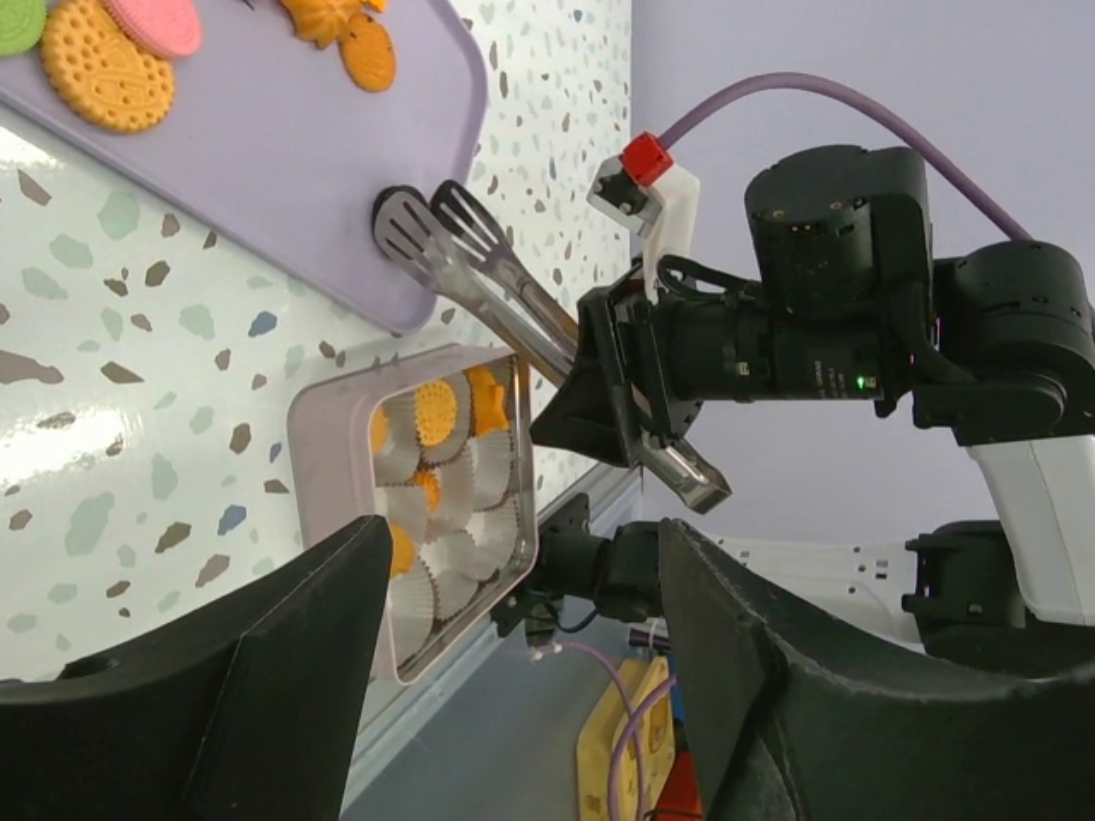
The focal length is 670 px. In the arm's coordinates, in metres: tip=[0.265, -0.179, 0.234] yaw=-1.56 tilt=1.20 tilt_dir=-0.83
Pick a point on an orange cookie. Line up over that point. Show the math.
Orange cookie: pixel (120, 86)
Spot straight below the gripper: left of the picture
Gap right in the picture: about 0.047 m
Gap up in the picture: about 0.132 m
Picture right, in the arm's axes = (cos(yaw), sin(yaw)) = (cos(-1.56), sin(-1.56)) = (0.011, -1.000)
Picture up, in the arm's axes = (-sin(yaw), cos(yaw)) = (1.000, 0.011)
Move = gap right * picture right + gap up * picture up = 0.047 * (0.011, -1.000) + 0.132 * (1.000, 0.011) = (0.133, -0.046) m
Goal = tip + move = (0.265, -0.179) + (0.133, -0.046) = (0.398, -0.225) m
Length of the move = sqrt(0.133^2 + (-0.046)^2) = 0.141 m
Already lined up (within 0.02 m)? 0.141 >= 0.02, so no
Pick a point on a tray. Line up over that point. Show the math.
Tray: pixel (271, 146)
Spot straight below the gripper: left of the picture
Gap right in the picture: about 0.128 m
Gap up in the picture: about 0.128 m
Picture right, in the arm's axes = (cos(yaw), sin(yaw)) = (cos(-1.56), sin(-1.56)) = (0.011, -1.000)
Picture up, in the arm's axes = (-sin(yaw), cos(yaw)) = (1.000, 0.011)
Move = gap right * picture right + gap up * picture up = 0.128 * (0.011, -1.000) + 0.128 * (1.000, 0.011) = (0.129, -0.127) m
Goal = tip + move = (0.265, -0.179) + (0.129, -0.127) = (0.394, -0.306) m
Length of the move = sqrt(0.129^2 + (-0.127)^2) = 0.181 m
Already lined up (within 0.02 m)? 0.181 >= 0.02, so no
